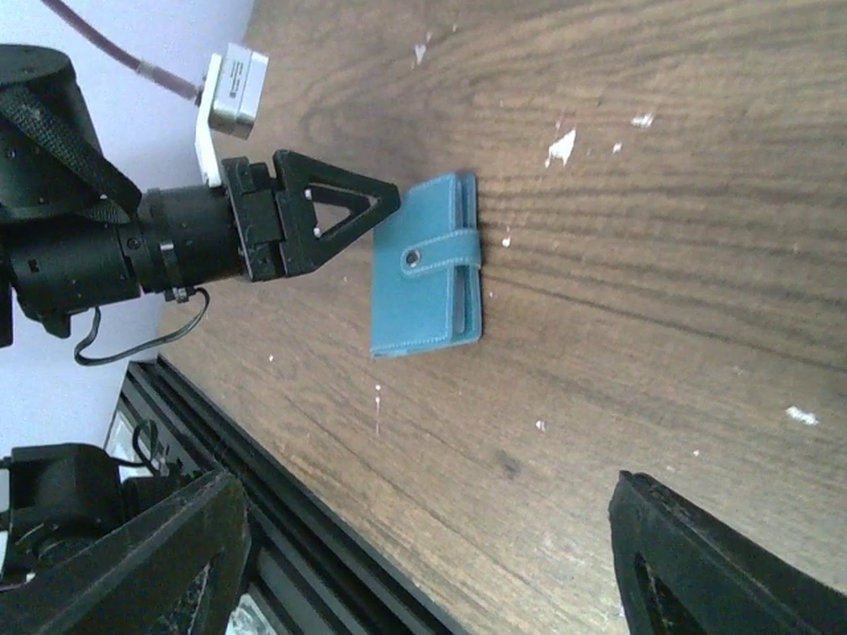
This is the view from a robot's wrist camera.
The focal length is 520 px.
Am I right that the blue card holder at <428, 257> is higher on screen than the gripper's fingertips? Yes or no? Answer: yes
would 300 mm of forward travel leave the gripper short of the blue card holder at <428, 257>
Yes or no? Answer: no
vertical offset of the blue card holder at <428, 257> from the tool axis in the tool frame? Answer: down: 2.4 cm
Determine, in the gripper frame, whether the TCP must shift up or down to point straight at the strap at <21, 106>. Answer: up
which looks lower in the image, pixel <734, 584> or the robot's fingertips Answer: pixel <734, 584>
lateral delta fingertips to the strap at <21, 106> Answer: left: 16.4 cm
